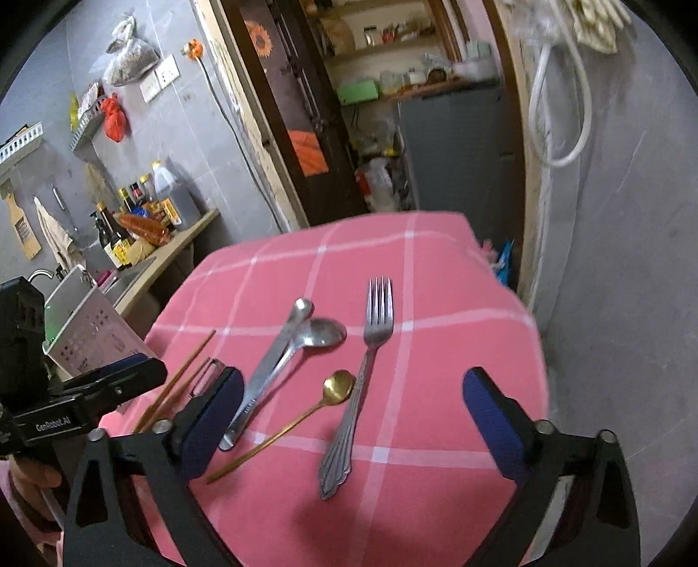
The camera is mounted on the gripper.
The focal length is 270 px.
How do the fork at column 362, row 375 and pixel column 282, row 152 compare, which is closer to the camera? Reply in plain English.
It's the fork at column 362, row 375.
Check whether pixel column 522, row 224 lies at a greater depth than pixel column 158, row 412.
yes
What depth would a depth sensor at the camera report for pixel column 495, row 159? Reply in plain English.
81.4cm.
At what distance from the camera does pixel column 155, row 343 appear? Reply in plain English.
It's about 31.8cm away.
